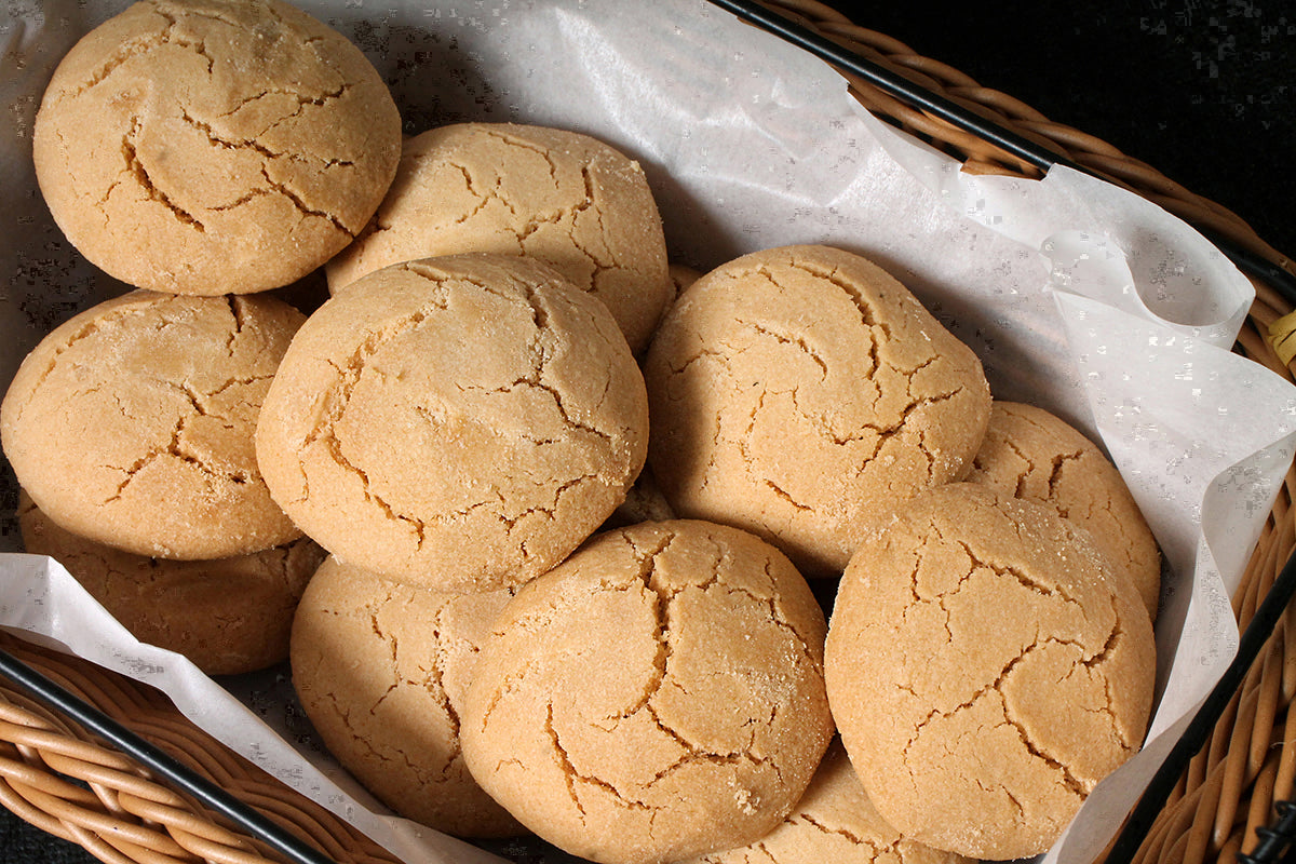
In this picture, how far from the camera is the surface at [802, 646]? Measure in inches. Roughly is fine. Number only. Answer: 11
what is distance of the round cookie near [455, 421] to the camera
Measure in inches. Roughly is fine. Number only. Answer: 10
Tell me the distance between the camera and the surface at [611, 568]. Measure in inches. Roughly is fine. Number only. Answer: 11
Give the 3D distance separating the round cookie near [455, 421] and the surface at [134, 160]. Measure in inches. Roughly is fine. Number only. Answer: 4
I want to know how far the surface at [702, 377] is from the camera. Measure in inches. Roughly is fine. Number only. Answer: 11
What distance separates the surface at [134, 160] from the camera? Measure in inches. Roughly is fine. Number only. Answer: 11
